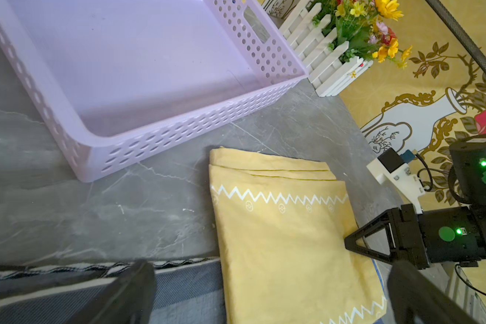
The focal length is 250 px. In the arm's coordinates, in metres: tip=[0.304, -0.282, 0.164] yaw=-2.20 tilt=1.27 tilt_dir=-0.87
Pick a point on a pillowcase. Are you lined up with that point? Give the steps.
Pillowcase: at (287, 264)
Where the gripper would land if lowered vertically: (150, 318)
Error right in the picture ≈ 0.138 m
Error up in the picture ≈ 0.057 m
Picture right, in the arm's axes = (cos(yaw), sin(yaw)) = (cos(-2.20), sin(-2.20)) = (-0.589, -0.808)
Picture up, in the arm's axes = (-sin(yaw), cos(yaw)) = (0.808, -0.589)
Move = error right × picture right + error up × picture up = 0.138 × (-0.589, -0.808) + 0.057 × (0.808, -0.589) = (-0.035, -0.145) m
New position = tip + move = (0.304, -0.282) + (-0.035, -0.145) = (0.269, -0.427) m
Length of the move = √((-0.035)² + (-0.145)²) = 0.149 m
Lined up (within 0.02 m)? 0.149 ≥ 0.02, so no
